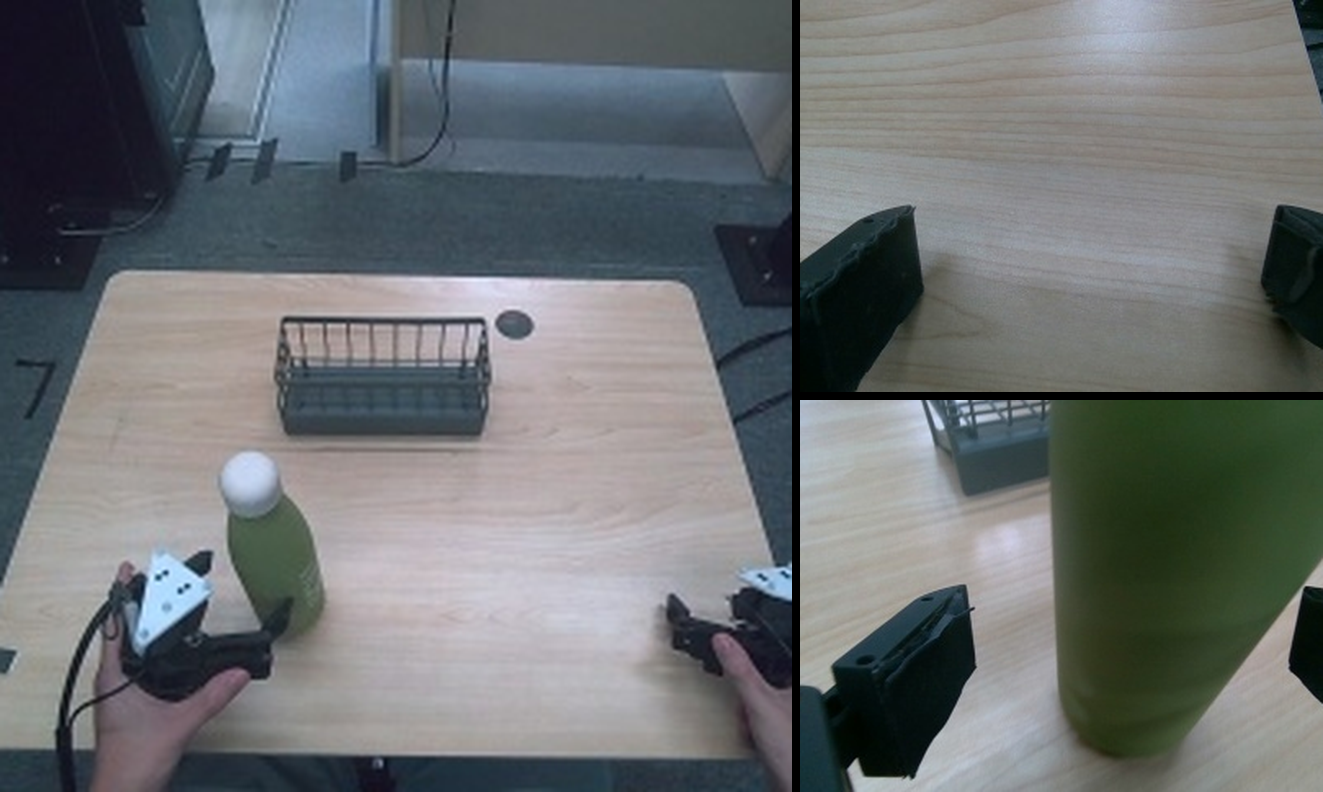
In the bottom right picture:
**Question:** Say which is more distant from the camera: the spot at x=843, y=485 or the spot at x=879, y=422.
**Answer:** the spot at x=879, y=422

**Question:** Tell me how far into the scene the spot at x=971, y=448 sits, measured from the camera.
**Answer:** approx. 279 millimeters

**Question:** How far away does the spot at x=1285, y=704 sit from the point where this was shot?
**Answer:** approx. 182 millimeters

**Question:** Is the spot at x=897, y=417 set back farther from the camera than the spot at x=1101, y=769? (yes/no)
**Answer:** yes

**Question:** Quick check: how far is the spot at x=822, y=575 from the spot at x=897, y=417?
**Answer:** approx. 231 millimeters

